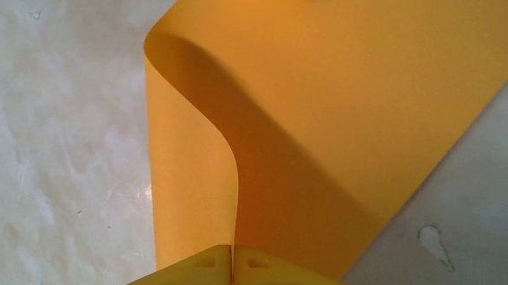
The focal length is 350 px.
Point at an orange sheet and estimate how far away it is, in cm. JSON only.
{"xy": [318, 107], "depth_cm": 10.1}
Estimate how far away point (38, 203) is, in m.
0.149
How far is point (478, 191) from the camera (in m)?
0.086
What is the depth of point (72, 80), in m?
0.146
